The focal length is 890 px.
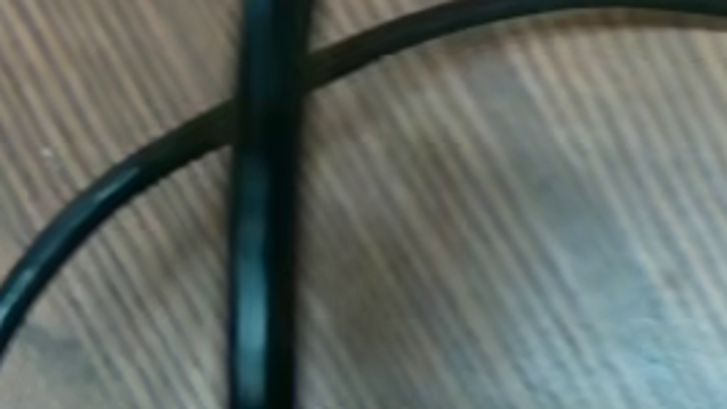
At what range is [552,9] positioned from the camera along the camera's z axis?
161 millimetres

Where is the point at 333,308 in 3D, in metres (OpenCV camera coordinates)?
(-0.005, 0.018, 0.157)

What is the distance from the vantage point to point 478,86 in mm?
161

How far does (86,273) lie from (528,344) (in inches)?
3.08

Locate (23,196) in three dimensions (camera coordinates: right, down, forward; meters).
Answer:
(-0.059, -0.001, 0.165)

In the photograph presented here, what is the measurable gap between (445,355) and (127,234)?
0.060 meters

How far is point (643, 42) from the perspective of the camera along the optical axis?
0.524 ft

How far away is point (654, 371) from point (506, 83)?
0.189 ft

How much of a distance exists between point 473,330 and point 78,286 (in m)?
0.069

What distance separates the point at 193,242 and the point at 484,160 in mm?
53

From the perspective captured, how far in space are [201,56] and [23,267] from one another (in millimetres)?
48

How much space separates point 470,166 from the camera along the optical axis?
0.159m

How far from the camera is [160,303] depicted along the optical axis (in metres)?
0.160

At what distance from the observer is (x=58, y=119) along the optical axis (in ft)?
0.544

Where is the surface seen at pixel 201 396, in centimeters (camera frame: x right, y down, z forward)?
(-2.8, 3.4, 15.7)

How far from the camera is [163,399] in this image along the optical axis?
0.157 meters

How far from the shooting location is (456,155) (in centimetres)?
15.9

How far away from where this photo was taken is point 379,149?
0.161m
